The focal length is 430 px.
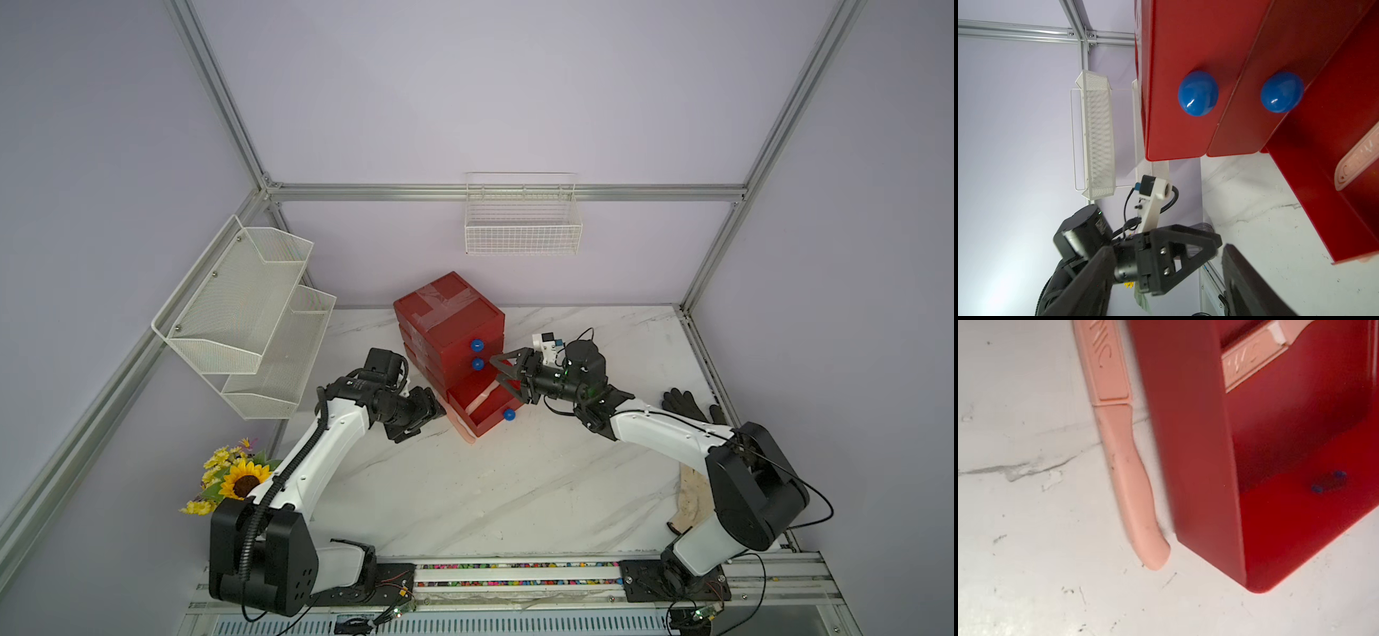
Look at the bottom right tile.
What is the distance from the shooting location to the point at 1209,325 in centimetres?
15.6

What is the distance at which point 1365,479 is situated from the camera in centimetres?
25.8

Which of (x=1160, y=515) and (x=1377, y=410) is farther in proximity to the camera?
(x=1377, y=410)

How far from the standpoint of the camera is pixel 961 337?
0.553 ft

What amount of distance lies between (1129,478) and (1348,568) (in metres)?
0.232

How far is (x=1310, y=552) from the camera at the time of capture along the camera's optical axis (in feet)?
0.692

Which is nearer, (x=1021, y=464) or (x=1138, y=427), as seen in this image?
(x=1021, y=464)

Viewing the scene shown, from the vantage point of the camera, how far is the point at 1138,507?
0.220 metres

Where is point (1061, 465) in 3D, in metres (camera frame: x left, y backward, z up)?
(0.051, -0.201, 0.005)

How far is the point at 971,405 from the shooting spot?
17.5 cm

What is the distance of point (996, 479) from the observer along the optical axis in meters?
0.185

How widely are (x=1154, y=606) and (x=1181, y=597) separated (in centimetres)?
2.0

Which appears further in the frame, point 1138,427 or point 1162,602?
point 1162,602

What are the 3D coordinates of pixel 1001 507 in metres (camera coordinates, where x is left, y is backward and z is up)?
(0.075, -0.189, -0.013)

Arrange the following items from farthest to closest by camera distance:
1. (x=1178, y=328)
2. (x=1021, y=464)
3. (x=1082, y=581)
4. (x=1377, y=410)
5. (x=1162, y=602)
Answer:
(x=1377, y=410)
(x=1162, y=602)
(x=1082, y=581)
(x=1021, y=464)
(x=1178, y=328)

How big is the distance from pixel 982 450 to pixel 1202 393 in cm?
9.4

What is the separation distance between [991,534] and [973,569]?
1.7 centimetres

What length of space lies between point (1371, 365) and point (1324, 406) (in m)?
0.047

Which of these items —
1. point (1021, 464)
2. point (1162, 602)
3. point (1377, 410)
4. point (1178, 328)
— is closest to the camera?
point (1178, 328)

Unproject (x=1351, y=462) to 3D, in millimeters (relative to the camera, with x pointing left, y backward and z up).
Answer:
(-114, -277, 8)

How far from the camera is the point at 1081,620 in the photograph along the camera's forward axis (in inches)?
8.81

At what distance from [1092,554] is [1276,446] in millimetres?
135

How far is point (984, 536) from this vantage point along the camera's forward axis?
0.613 feet
